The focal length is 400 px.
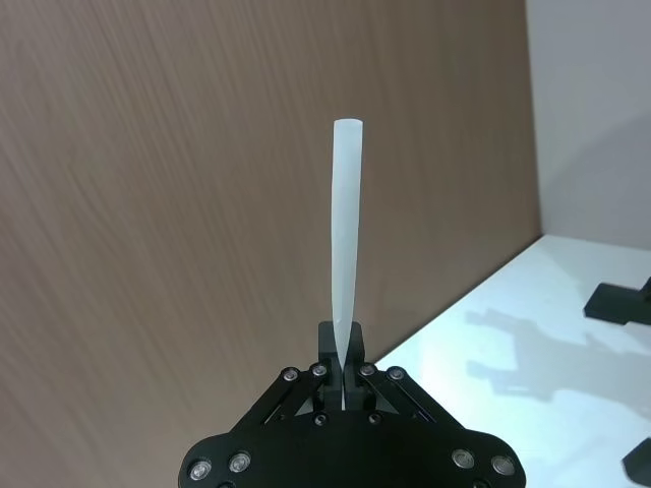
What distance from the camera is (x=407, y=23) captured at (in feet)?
1.621

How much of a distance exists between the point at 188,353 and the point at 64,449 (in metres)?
0.135

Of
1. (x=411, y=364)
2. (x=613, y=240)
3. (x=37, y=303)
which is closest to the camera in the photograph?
(x=37, y=303)

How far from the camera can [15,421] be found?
341mm

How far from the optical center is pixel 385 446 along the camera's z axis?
4.97 inches

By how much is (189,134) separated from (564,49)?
554 mm

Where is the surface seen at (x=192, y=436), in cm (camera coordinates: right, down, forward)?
(-14.5, 21.0, 43.8)

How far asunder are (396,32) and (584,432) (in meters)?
0.490

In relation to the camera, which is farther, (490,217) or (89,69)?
(490,217)

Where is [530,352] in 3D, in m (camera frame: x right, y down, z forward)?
(0.266, 0.137, 0.514)

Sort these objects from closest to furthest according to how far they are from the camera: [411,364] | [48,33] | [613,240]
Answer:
[48,33] < [411,364] < [613,240]

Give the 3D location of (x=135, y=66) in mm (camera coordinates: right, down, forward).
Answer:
(-163, -155, 343)

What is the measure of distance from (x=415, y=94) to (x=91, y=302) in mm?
446

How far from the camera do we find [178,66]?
0.362m

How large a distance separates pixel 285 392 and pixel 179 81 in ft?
1.058

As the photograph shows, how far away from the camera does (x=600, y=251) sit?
667 mm

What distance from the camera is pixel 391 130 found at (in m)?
0.514

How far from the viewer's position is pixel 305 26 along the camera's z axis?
16.62 inches

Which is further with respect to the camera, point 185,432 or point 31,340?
point 185,432

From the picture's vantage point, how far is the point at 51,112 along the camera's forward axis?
1.036 ft

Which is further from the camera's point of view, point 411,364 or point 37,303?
point 411,364

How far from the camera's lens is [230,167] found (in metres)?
0.407

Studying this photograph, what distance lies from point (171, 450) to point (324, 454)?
378mm
